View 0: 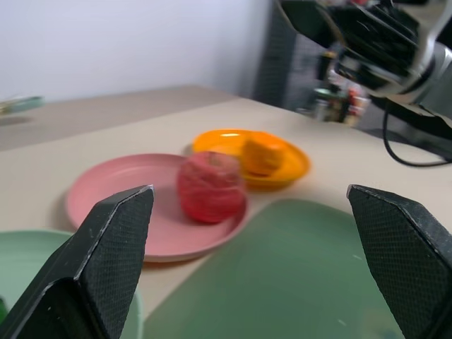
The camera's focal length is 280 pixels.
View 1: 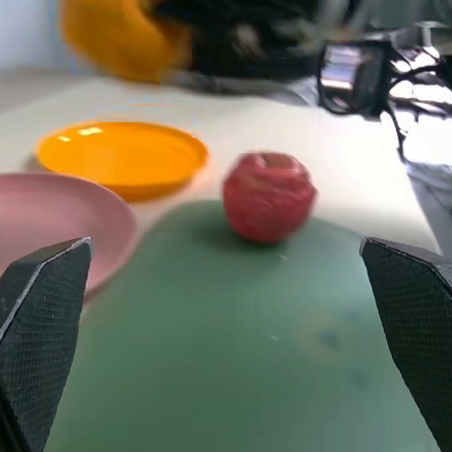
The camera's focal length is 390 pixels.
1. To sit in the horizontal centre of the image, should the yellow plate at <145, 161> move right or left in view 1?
right
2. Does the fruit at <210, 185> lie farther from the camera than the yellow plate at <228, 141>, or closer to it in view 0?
closer
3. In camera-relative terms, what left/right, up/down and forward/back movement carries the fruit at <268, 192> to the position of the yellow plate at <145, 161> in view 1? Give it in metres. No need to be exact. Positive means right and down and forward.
(-0.11, -0.05, 0.18)
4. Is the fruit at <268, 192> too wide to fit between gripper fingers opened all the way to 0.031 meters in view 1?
Yes.
